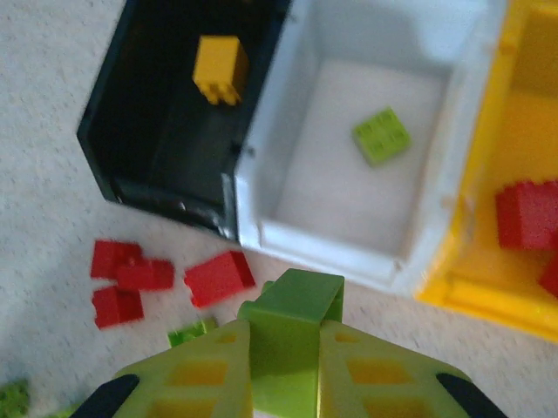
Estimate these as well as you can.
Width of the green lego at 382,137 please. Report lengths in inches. 1.3 inches
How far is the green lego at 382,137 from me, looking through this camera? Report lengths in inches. The depth is 9.6 inches.
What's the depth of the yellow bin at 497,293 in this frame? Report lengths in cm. Estimated at 19.5 centimeters.
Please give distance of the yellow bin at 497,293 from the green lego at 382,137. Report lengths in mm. Close to 124 millimeters.
